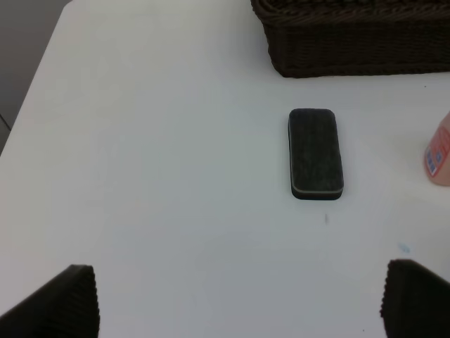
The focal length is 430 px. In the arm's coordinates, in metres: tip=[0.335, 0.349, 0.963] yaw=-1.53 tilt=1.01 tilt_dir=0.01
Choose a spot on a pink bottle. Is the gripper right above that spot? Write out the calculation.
Pink bottle: pixel (439, 151)
Where the gripper would land: below the picture
Gap right in the picture ≈ 0.206 m
Gap up in the picture ≈ 0.202 m
Picture right, in the arm's axes = (cos(yaw), sin(yaw)) = (cos(-1.53), sin(-1.53)) = (0.041, -0.999)
Picture up, in the arm's axes = (-sin(yaw), cos(yaw)) = (0.999, 0.041)
Move = gap right × picture right + gap up × picture up = 0.206 × (0.041, -0.999) + 0.202 × (0.999, 0.041) = (0.210, -0.198) m
Target = tip + move = (0.335, 0.349) + (0.210, -0.198) = (0.545, 0.151) m
Length of the move = √(0.210² + (-0.198)²) = 0.289 m
Lined up (within 0.02 m)? 0.289 ≥ 0.02, so no
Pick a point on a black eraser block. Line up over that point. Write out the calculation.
Black eraser block: pixel (316, 154)
Where the gripper would land: below the picture
Gap right in the picture ≈ 0.097 m
Gap up in the picture ≈ 0.217 m
Picture right, in the arm's axes = (cos(yaw), sin(yaw)) = (cos(-1.53), sin(-1.53)) = (0.041, -0.999)
Picture up, in the arm's axes = (-sin(yaw), cos(yaw)) = (0.999, 0.041)
Move = gap right × picture right + gap up × picture up = 0.097 × (0.041, -0.999) + 0.217 × (0.999, 0.041) = (0.221, -0.088) m
Target = tip + move = (0.335, 0.349) + (0.221, -0.088) = (0.556, 0.261) m
Length of the move = √(0.221² + (-0.088)²) = 0.238 m
Already lined up (within 0.02 m)? 0.238 ≥ 0.02, so no
